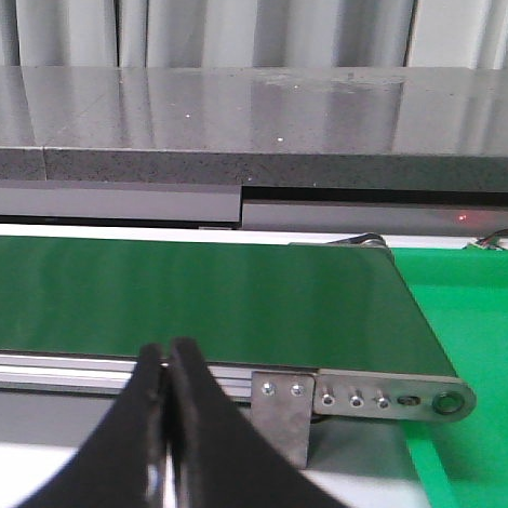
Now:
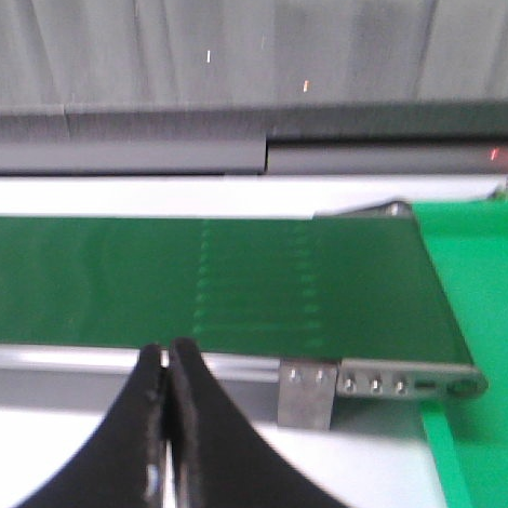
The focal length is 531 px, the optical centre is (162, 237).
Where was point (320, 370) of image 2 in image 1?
[296, 381]
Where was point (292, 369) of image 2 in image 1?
[265, 378]
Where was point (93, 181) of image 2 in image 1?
[66, 226]
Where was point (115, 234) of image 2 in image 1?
[82, 254]
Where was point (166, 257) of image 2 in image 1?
[135, 275]
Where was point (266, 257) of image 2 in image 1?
[239, 278]
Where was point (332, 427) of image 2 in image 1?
[309, 464]
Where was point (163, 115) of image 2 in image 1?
[141, 159]
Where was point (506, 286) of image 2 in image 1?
[486, 330]
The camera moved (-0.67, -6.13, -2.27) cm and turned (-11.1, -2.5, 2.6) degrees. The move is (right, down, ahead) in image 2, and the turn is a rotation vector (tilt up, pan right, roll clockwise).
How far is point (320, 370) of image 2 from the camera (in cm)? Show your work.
In image 1: (296, 381)
Lens distortion: small
With the camera's turn undone = (296, 381) rotated by (11.1, 2.5, -2.6) degrees = (320, 269)
Shift in y = 269 − 370 = -101 px
Pixels from centre = 269 − 237 = 32 px
Depth = (focal length × move down − pixels from centre × move ahead) ÷ shift = (531 × (-6.13) − 32 × (-2.27)) ÷ (-101) = (-3255.03 − (-72.64)) ÷ (-101) = -3182.39 ÷ (-101) = 31.5 cm
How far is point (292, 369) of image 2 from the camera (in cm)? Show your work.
In image 1: (265, 378)
Lens distortion: small
With the camera's turn undone = (265, 378) rotated by (11.1, 2.5, -2.6) degrees = (290, 268)
Shift in y = 268 − 369 = -101 px
Pixels from centre = 268 − 237 = 31 px
Depth = (focal length × move down − pixels from centre × move ahead) ÷ shift = (531 × (-6.13) − 31 × (-2.27)) ÷ (-101) = (-3255.03 − (-70.37)) ÷ (-101) = -3184.66 ÷ (-101) = 31.5 cm
